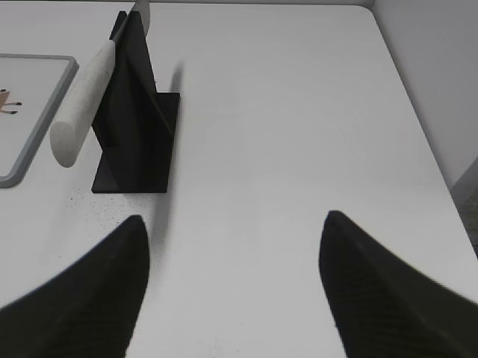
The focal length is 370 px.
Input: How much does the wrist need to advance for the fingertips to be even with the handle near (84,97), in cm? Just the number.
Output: 16.5
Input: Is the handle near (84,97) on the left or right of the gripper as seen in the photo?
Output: left
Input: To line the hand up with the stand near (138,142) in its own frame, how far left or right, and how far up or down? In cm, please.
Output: left 9.8, then down 6.5
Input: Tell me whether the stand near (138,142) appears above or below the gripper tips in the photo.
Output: above
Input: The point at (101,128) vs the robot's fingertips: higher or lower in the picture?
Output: higher
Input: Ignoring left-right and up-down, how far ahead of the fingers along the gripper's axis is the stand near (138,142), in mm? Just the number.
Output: 263
